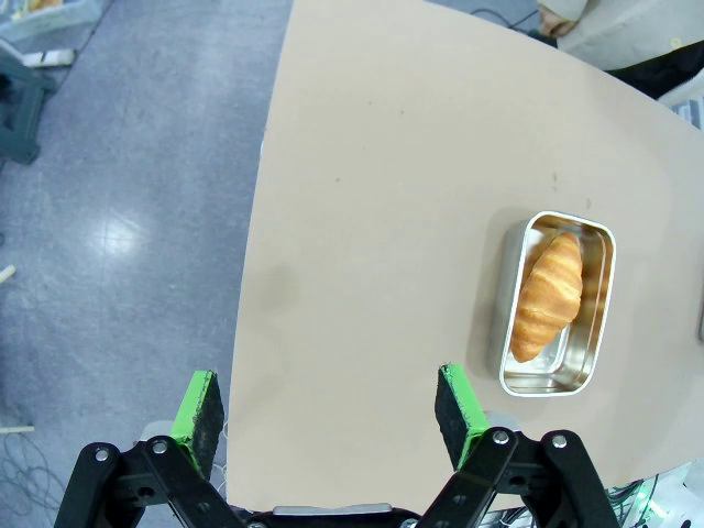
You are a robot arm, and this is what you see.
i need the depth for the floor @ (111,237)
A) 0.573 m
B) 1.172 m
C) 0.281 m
B

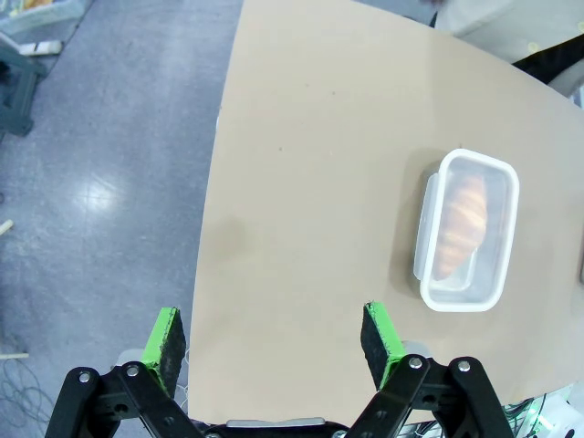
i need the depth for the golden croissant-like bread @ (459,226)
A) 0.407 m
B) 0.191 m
A

